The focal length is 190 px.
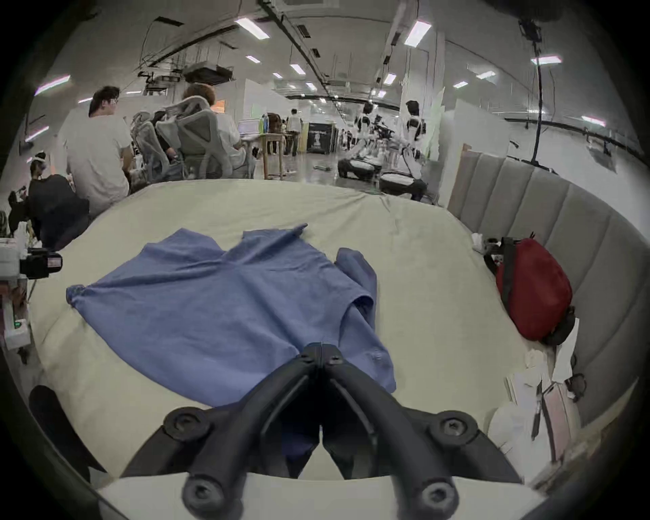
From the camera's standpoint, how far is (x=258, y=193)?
711mm

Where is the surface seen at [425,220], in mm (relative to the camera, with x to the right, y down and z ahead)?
(379, -150, 659)

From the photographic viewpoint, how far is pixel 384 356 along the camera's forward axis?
218mm

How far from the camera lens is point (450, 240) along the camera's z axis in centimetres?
55.2

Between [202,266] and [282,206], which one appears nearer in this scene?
[202,266]

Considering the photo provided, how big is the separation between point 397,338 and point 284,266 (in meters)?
0.233

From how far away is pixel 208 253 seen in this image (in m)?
0.358

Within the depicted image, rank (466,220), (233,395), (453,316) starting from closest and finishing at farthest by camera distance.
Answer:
1. (233,395)
2. (453,316)
3. (466,220)

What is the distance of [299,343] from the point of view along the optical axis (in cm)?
23.3

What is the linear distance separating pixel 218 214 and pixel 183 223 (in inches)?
4.64

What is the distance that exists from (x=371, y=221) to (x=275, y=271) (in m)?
0.365

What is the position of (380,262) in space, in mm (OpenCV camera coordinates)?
(123, 5, 413)

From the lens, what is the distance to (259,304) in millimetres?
281

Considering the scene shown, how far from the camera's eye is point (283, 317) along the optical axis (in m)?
0.260

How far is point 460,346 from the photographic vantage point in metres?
0.245

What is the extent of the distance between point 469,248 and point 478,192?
383 mm

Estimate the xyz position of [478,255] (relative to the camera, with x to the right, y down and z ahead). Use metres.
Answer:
(0.497, -0.016, 0.495)

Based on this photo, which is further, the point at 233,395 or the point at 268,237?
the point at 268,237

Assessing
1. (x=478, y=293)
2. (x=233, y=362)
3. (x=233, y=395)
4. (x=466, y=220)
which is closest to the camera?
(x=233, y=395)

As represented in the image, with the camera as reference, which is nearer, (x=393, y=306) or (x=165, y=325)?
(x=165, y=325)

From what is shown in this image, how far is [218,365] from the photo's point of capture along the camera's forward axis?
0.193 meters

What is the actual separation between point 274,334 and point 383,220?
505mm

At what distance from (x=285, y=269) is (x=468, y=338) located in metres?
0.357
